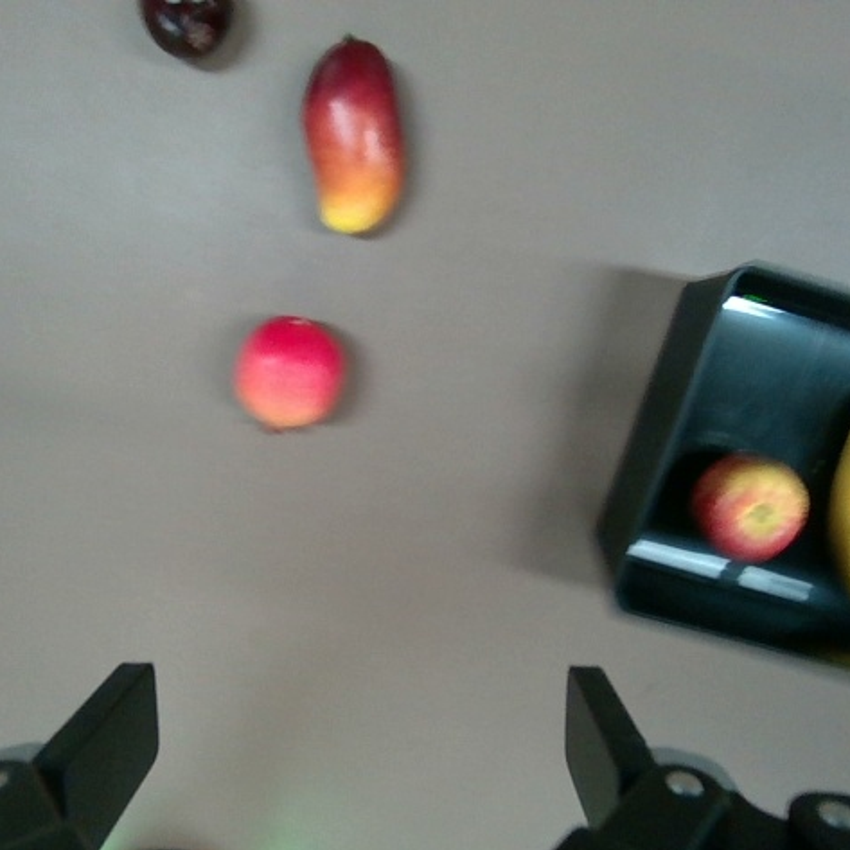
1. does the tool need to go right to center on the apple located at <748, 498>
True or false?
true
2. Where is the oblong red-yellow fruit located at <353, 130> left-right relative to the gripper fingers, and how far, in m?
left: 0.023 m
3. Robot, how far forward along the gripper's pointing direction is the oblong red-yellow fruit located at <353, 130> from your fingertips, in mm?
302 mm
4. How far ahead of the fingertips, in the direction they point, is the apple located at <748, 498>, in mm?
320 mm
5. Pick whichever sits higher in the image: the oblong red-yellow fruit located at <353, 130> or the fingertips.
the oblong red-yellow fruit located at <353, 130>
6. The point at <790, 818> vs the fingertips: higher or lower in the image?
lower
